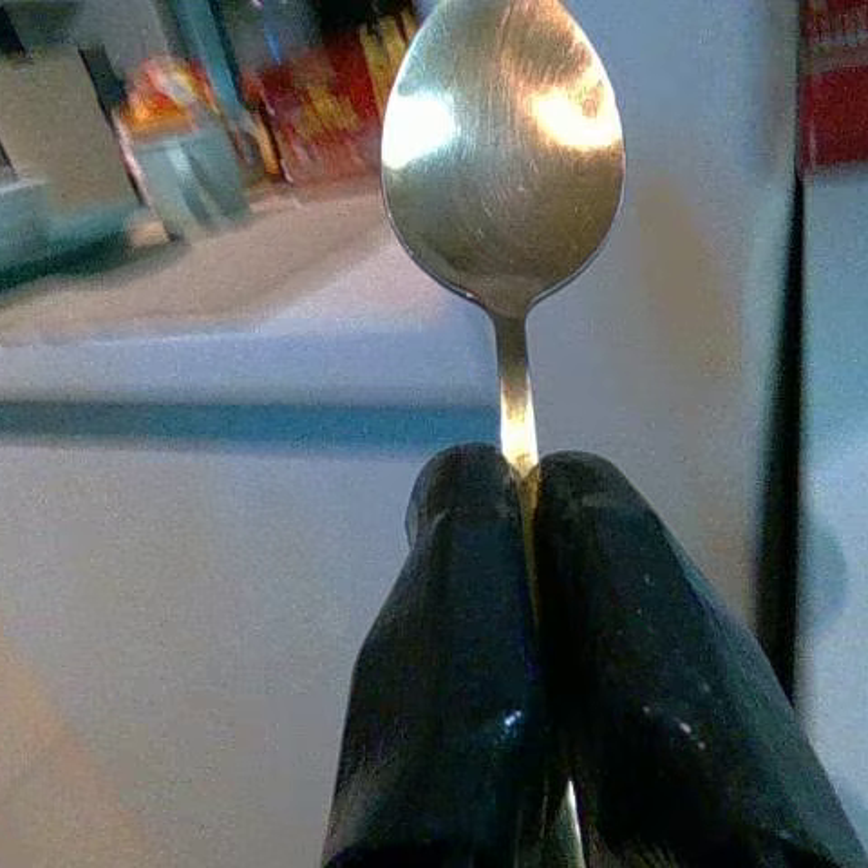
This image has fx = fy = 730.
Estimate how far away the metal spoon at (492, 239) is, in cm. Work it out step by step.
Real size: about 3.4 cm
Edge pixels: (398, 239), (606, 239)
Size in pixels = 606 - 398 = 208 px
Depth = focal length * real size / size in pixels = 730 * 3.4 / 208 = 11.9 cm
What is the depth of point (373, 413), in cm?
30.0
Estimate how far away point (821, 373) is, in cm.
28.5
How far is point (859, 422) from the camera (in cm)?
25.4
